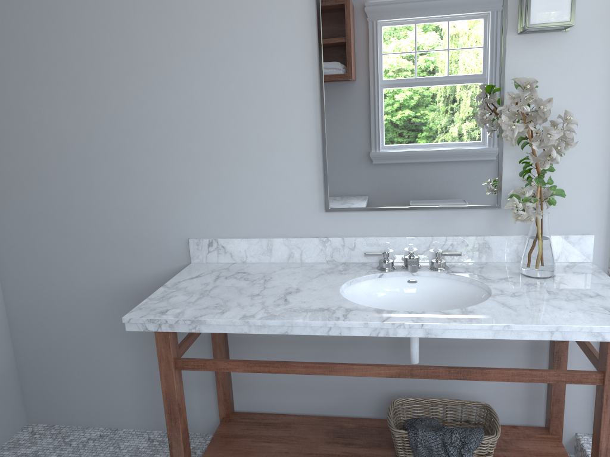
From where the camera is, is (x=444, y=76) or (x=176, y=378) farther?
(x=444, y=76)

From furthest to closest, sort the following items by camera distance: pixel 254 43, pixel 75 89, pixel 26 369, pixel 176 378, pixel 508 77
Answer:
pixel 26 369 > pixel 75 89 > pixel 254 43 > pixel 508 77 > pixel 176 378

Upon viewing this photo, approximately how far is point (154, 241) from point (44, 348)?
0.85 meters

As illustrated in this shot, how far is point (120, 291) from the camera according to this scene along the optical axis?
2.47 m

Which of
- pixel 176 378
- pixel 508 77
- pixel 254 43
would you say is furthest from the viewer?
pixel 254 43

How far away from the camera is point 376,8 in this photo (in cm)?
197

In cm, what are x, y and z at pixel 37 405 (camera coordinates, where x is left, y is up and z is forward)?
(137, -91, 271)

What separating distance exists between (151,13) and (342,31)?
79cm

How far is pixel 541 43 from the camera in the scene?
193 centimetres

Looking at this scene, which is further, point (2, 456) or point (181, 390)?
point (2, 456)

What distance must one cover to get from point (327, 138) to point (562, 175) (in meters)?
0.92

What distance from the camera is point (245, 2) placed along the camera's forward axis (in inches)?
81.6

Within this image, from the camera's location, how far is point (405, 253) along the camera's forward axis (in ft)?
7.15

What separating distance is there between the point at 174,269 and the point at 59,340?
0.73m

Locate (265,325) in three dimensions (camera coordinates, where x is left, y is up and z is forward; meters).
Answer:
(0.13, -0.31, 1.68)

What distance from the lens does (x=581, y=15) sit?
189 centimetres

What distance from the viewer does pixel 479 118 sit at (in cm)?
200

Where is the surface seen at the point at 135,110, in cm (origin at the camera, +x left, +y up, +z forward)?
(72, 50, 225)

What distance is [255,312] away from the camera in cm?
175

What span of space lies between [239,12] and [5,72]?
109 centimetres

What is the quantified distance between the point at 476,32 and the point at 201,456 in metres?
2.13

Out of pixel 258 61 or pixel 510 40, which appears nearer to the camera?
pixel 510 40

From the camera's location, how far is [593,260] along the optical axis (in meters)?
2.08
